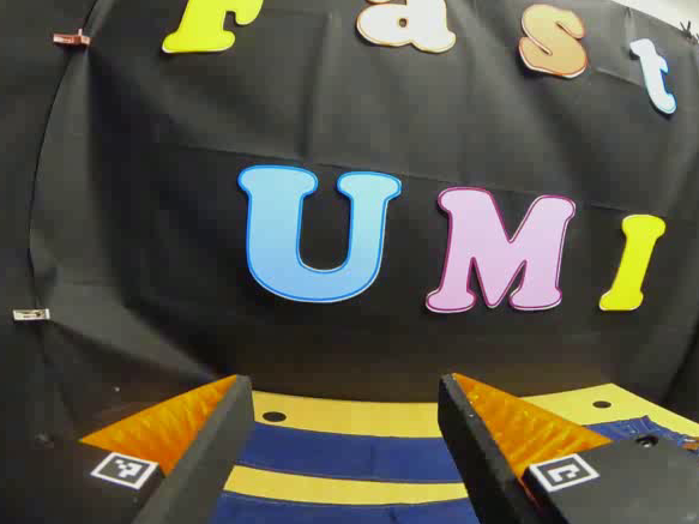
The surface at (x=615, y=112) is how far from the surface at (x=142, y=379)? Approx. 164.1 cm.
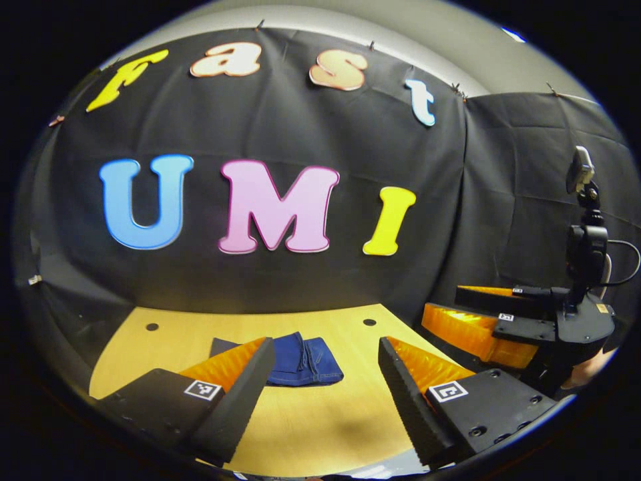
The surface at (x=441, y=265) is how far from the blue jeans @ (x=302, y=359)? Approx. 85.8 cm.
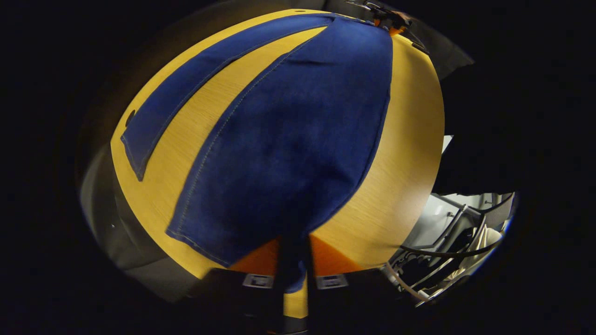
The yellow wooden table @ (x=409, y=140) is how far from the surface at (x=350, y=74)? Approx. 12.7 cm.
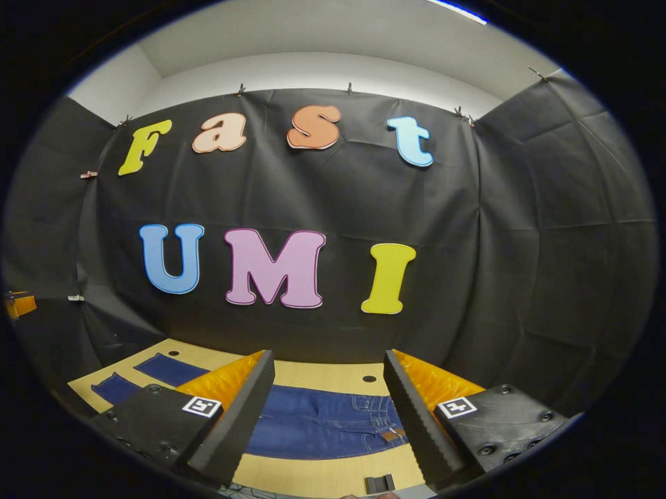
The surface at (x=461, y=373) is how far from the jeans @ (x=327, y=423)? Approx. 59.2 cm.
